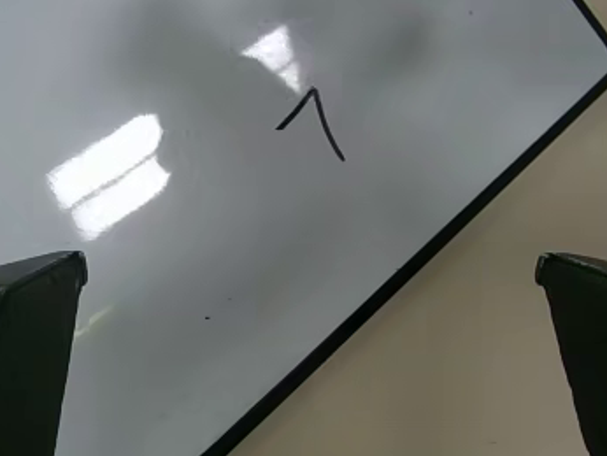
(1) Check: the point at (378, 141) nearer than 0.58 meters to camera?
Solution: yes
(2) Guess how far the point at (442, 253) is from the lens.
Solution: 0.234 meters
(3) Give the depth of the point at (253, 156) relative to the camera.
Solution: 0.217 meters
